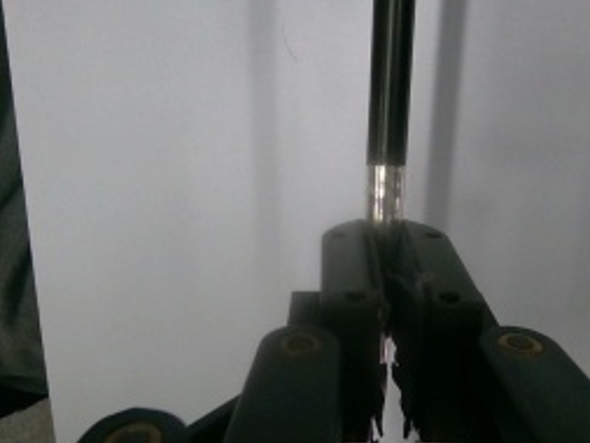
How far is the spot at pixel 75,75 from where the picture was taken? 0.173 m from the camera.
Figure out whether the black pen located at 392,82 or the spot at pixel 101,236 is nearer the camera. the black pen located at 392,82
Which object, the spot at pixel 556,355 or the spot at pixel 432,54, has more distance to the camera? The spot at pixel 432,54 is deeper.
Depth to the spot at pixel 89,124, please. Estimated at 0.175 m.
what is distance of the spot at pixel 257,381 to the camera It's about 0.064 m away.
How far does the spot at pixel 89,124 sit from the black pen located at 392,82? ~0.126 m
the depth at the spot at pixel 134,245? It's about 0.181 m away.
